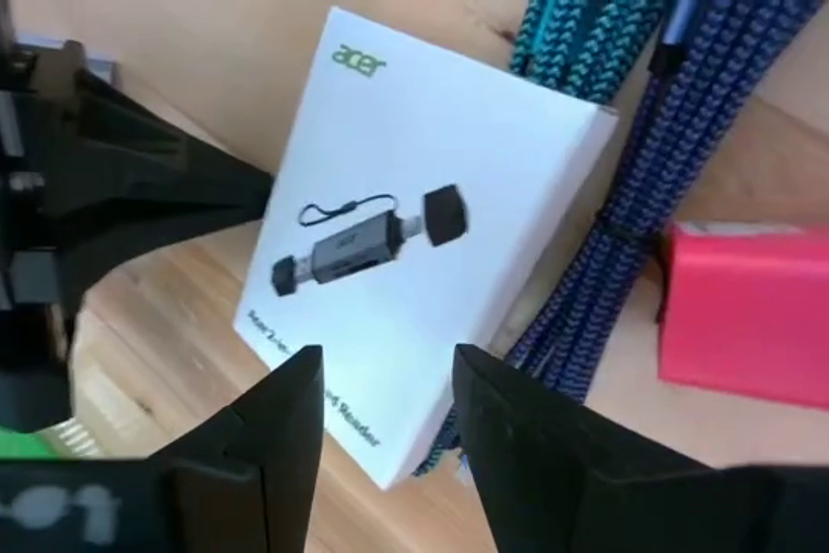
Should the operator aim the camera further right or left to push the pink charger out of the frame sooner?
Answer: Left.
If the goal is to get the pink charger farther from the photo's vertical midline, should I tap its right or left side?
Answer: Left.
